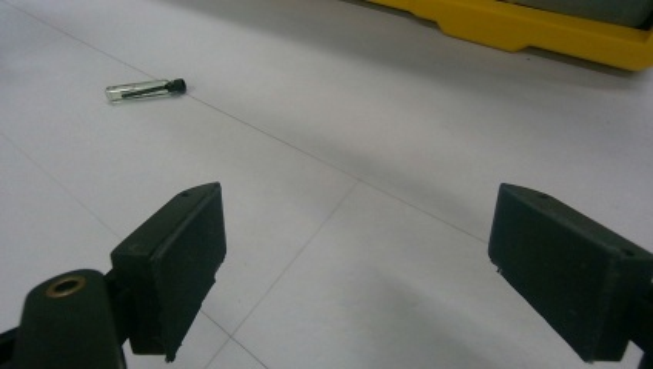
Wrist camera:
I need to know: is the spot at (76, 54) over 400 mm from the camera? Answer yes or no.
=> No.
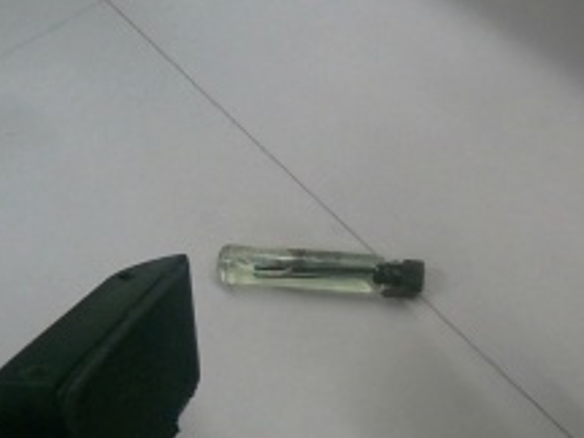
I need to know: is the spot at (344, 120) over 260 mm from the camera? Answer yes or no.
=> No.
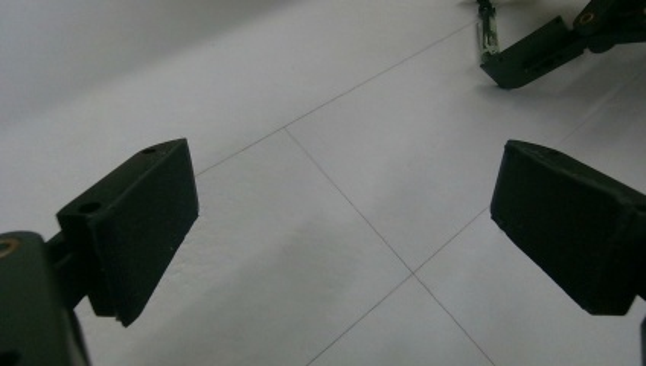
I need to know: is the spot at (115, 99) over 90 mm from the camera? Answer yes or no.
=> Yes.
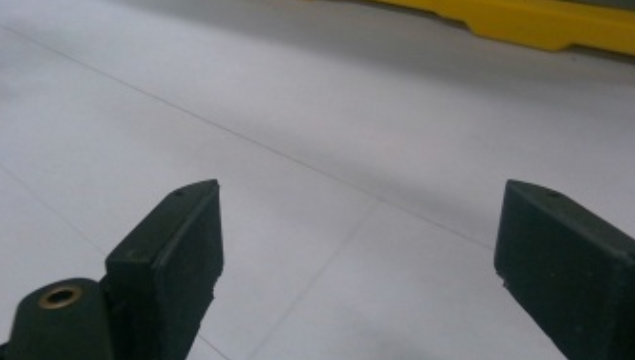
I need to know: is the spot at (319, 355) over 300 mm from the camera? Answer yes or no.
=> No.
